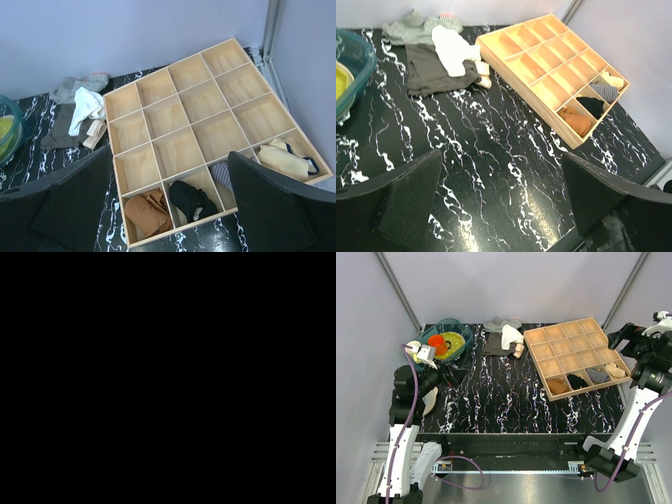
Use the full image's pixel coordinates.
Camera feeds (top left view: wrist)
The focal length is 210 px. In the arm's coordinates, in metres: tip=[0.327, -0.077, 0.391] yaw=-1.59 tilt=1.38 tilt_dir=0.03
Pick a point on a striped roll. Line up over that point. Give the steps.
Striped roll: pixel (223, 175)
Going straight down, the gripper lands at: (210, 210)
Offset right in the picture: about 0.035 m
Offset up in the picture: about 0.070 m
Picture right, in the arm's axes = (cos(yaw), sin(yaw)) = (cos(-1.59), sin(-1.59)) = (-0.019, -1.000)
Picture up, in the arm's axes = (-sin(yaw), cos(yaw)) = (1.000, -0.019)
Move = offset right * picture right + offset up * picture up = 0.035 * (-0.019, -1.000) + 0.070 * (1.000, -0.019) = (0.069, -0.036) m
Target = tip + move = (0.327, -0.077) + (0.069, -0.036) = (0.396, -0.113) m
Distance to move = sqrt(0.069^2 + (-0.036)^2) = 0.078 m
Lined up to begin with (within 0.02 m)? 0.078 >= 0.02, so no
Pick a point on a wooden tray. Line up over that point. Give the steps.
Wooden tray: pixel (158, 141)
Going straight down, the gripper lands at: (210, 210)
Offset right in the picture: about -0.120 m
Offset up in the picture: about 0.177 m
Picture right, in the arm's axes = (cos(yaw), sin(yaw)) = (cos(-1.59), sin(-1.59)) = (-0.019, -1.000)
Picture up, in the arm's axes = (-sin(yaw), cos(yaw)) = (1.000, -0.019)
Move = offset right * picture right + offset up * picture up = -0.120 * (-0.019, -1.000) + 0.177 * (1.000, -0.019) = (0.179, 0.117) m
Target = tip + move = (0.327, -0.077) + (0.179, 0.117) = (0.506, 0.040) m
Distance to move = sqrt(0.179^2 + 0.117^2) = 0.214 m
Lined up to begin with (within 0.02 m)? 0.214 >= 0.02, so no
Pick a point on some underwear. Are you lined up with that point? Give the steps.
Underwear: pixel (283, 158)
Going straight down, the gripper lands at: (210, 210)
Offset right in the picture: about 0.164 m
Offset up in the picture: about 0.096 m
Picture right, in the arm's axes = (cos(yaw), sin(yaw)) = (cos(-1.59), sin(-1.59)) = (-0.019, -1.000)
Picture up, in the arm's axes = (-sin(yaw), cos(yaw)) = (1.000, -0.019)
Move = offset right * picture right + offset up * picture up = 0.164 * (-0.019, -1.000) + 0.096 * (1.000, -0.019) = (0.093, -0.166) m
Target = tip + move = (0.327, -0.077) + (0.093, -0.166) = (0.420, -0.243) m
Distance to move = sqrt(0.093^2 + (-0.166)^2) = 0.190 m
Lined up (within 0.02 m)? 0.190 >= 0.02, so no
